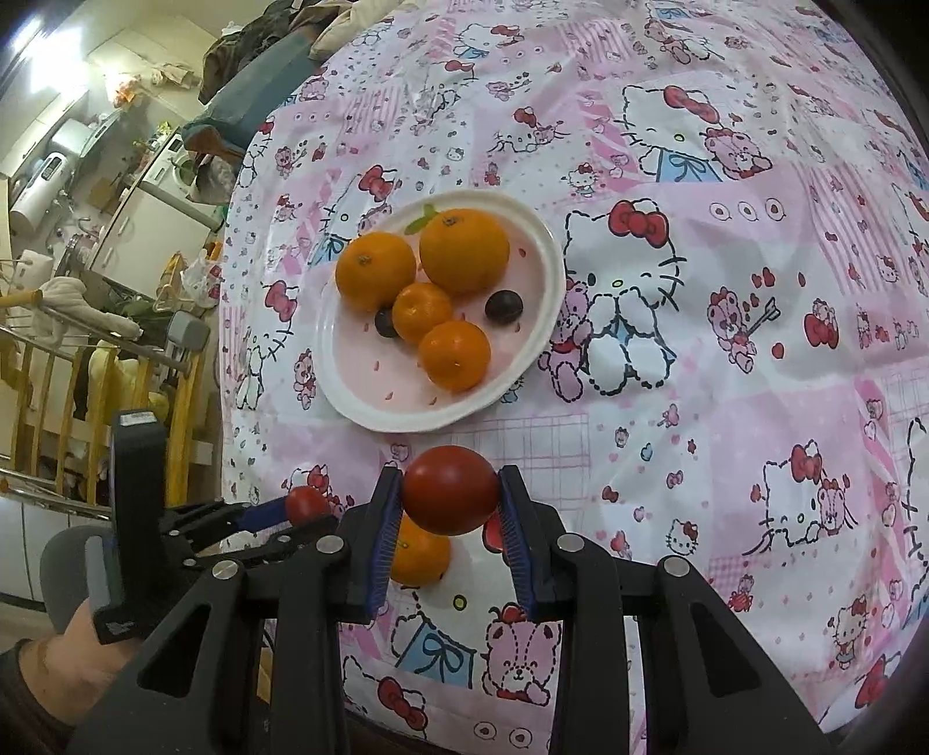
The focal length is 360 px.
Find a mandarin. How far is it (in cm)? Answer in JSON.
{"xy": [375, 266], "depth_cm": 24.1}
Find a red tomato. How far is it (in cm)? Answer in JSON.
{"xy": [450, 493], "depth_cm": 10.5}
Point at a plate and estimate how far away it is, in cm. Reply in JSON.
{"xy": [369, 376], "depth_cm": 26.6}
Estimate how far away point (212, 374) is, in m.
1.427
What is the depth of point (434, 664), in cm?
16.9
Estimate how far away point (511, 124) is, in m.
0.261
